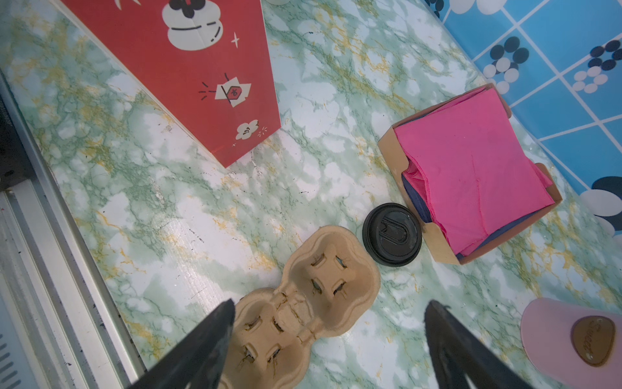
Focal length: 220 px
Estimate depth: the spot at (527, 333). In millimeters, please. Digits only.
329

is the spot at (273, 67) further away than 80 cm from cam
No.

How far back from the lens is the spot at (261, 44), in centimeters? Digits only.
20.7

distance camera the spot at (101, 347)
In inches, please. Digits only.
10.3

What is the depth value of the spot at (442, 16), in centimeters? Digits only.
47.1

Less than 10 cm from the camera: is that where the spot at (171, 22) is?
No.

